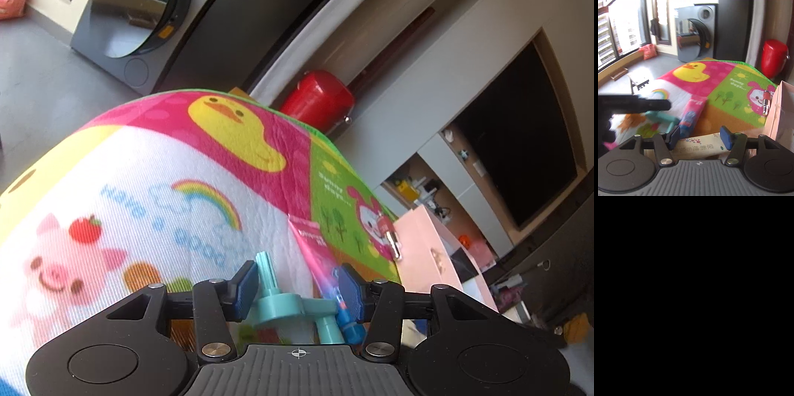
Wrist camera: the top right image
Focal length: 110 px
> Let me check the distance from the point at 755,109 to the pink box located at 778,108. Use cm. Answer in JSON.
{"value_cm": 8.2}
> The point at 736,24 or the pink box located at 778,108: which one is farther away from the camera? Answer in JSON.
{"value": "point at 736,24"}
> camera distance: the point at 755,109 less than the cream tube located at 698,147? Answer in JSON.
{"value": false}
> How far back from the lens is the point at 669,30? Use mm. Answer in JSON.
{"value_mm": 1442}
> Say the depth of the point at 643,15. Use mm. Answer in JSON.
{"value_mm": 1450}
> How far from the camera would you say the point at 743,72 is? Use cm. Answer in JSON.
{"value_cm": 33.7}
